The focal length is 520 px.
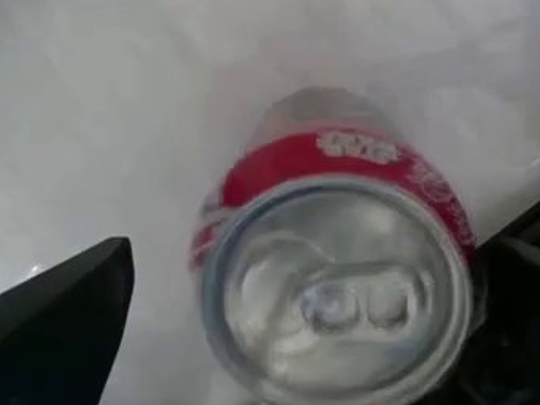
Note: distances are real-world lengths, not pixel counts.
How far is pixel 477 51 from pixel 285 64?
0.252ft

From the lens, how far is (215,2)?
0.674ft

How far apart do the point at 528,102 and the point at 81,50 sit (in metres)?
0.186

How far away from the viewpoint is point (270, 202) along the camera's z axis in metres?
0.093

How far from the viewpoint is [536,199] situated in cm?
21.7

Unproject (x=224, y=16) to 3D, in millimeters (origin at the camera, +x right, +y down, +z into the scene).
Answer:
(-19, -76, 207)

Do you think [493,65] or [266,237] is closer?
[266,237]

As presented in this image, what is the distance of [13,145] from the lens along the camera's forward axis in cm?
23.2

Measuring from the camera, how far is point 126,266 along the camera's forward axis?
3.99 inches

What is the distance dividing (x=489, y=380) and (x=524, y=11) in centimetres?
14.9

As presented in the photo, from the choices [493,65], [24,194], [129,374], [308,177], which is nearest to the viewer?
[308,177]

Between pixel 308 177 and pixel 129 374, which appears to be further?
pixel 129 374

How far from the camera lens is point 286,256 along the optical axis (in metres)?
0.096

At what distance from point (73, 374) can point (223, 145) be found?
151 millimetres

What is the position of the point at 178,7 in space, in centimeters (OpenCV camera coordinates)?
(-3.8, -8.0, 20.7)

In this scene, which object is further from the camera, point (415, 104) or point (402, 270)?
point (415, 104)

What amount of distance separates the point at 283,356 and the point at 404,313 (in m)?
0.024

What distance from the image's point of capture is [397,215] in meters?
0.092

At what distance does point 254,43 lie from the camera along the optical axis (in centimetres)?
20.9

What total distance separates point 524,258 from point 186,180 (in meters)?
0.159

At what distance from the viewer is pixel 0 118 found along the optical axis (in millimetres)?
229

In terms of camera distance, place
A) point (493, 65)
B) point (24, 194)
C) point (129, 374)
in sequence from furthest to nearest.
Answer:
point (129, 374) → point (24, 194) → point (493, 65)

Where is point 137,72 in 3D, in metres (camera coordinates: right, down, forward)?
(-0.057, -0.056, 0.217)
